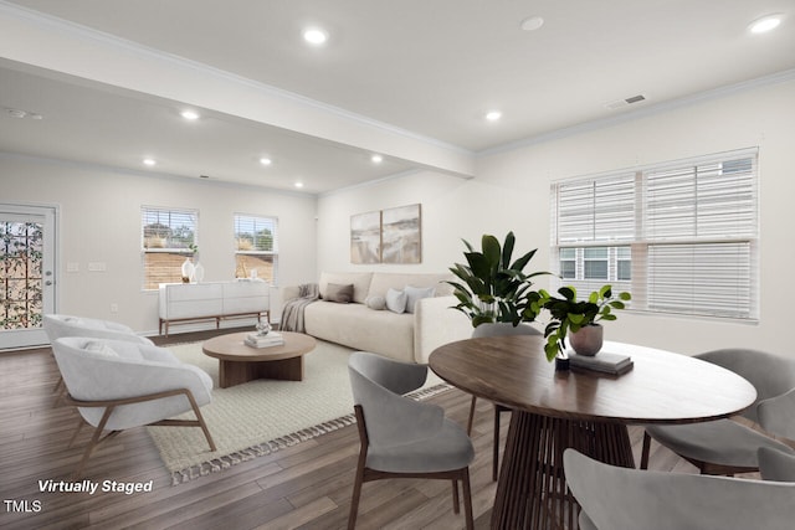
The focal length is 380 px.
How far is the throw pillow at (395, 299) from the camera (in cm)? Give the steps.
Endpoints: (396, 289), (396, 313)
Real span ~ 30.6 cm
Apparent span = 313 - 289 = 24 px
Distance from the camera = focal length * real span / apparent span = 380 * 30.6 / 24 = 484.5 cm
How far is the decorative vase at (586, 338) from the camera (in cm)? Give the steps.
Endpoints: (568, 340), (603, 340)
Real span ~ 14.1 cm
Apparent span = 603 - 568 = 35 px
Distance from the camera = focal length * real span / apparent span = 380 * 14.1 / 35 = 153.1 cm
